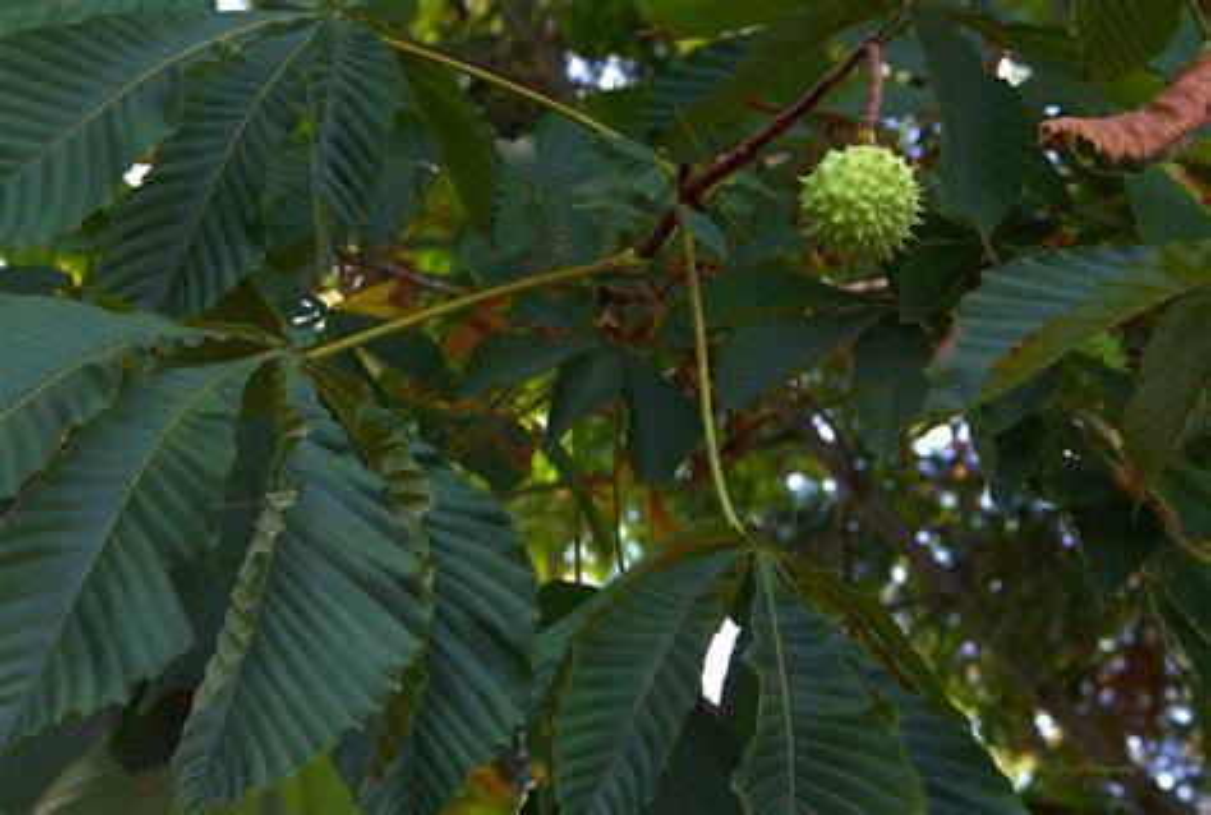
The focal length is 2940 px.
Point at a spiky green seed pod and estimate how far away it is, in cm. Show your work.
Position in the image: (859, 203)
Edge pixels: (800, 208), (918, 198)
Size in the image = √((918 - 800)² + (208 - 198)²) = 118 px
Real size ≈ 5.0 cm
Distance = focal length · real size / size in the image = 2940 · 5.0 / 118 = 124.6 cm
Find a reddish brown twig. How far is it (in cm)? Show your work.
Position in the image: (872, 90)
Edge pixels: (869, 136), (875, 39)
Size in the image = √((875 - 869)² + (136 - 39)²) = 97 px
Real size ≈ 4.0 cm
Distance = focal length · real size / size in the image = 2940 · 4.0 / 97 = 121.2 cm
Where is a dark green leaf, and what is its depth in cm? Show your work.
Position in the image: (307, 619)
Edge pixels: (231, 798), (358, 466)
Size in the image = √((358 - 231)² + (798 - 466)²) = 355 px
Real size ≈ 11.9 cm
Distance = focal length · real size / size in the image = 2940 · 11.9 / 355 = 98.6 cm
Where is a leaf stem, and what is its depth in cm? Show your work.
Position in the image: (476, 300)
Edge pixels: (305, 353), (634, 254)
Size in the image = √((634 - 305)² + (353 - 254)²) = 344 px
Real size ≈ 15.2 cm
Distance = focal length · real size / size in the image = 2940 · 15.2 / 344 = 129.9 cm
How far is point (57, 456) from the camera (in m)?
1.005
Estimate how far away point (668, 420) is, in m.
1.469
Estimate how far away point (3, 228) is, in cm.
113.1
